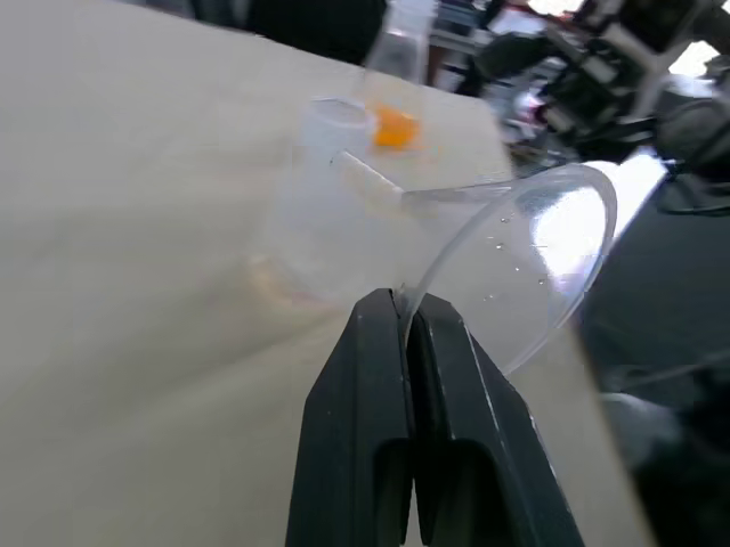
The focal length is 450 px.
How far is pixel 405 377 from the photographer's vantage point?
0.06 metres

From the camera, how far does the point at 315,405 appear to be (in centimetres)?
6.5

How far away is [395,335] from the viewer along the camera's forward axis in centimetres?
7.1

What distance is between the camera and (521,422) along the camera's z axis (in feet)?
0.20

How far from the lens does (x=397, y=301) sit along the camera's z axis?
85 millimetres

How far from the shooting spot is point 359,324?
0.243 feet

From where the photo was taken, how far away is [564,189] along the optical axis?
0.12 m
